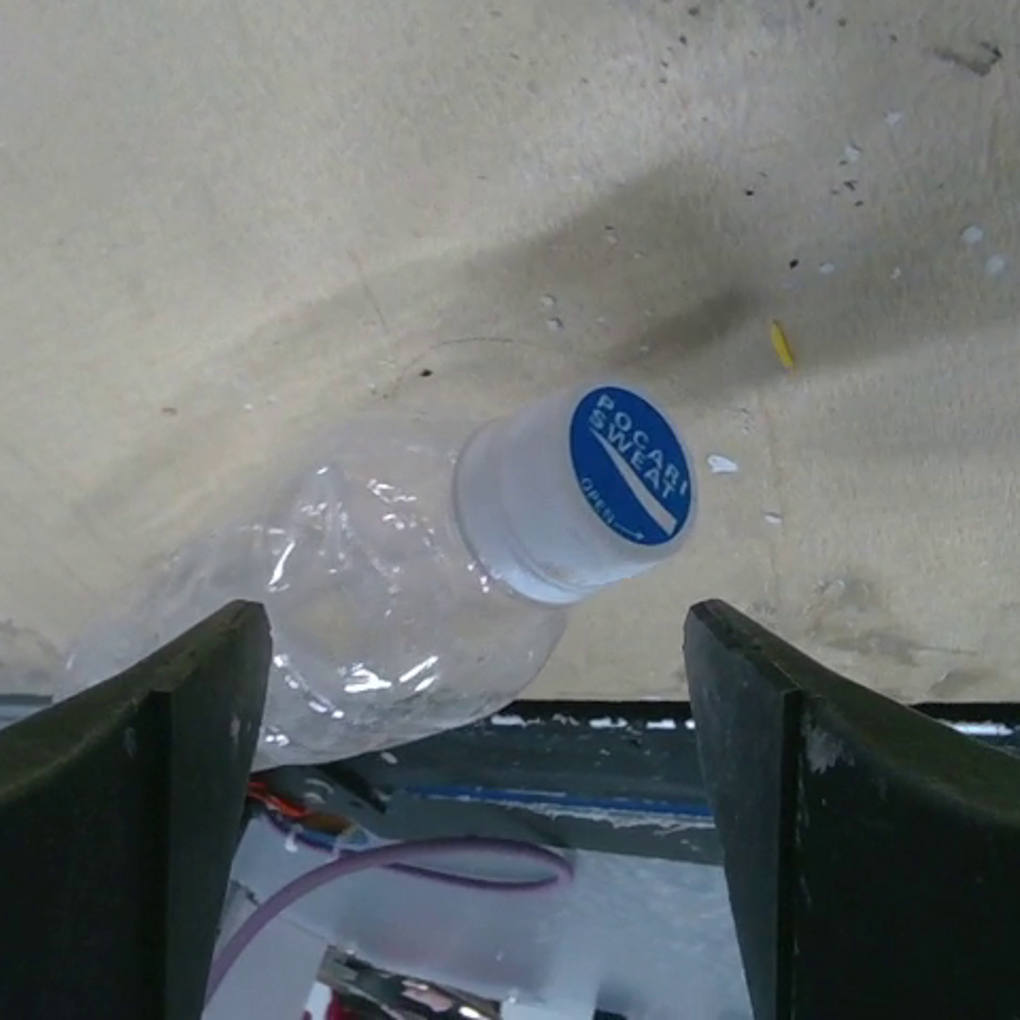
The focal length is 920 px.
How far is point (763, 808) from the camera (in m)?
0.112
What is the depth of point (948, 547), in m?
0.175
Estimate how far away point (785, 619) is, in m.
0.213
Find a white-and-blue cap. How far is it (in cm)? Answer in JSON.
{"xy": [591, 483], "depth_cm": 12.6}
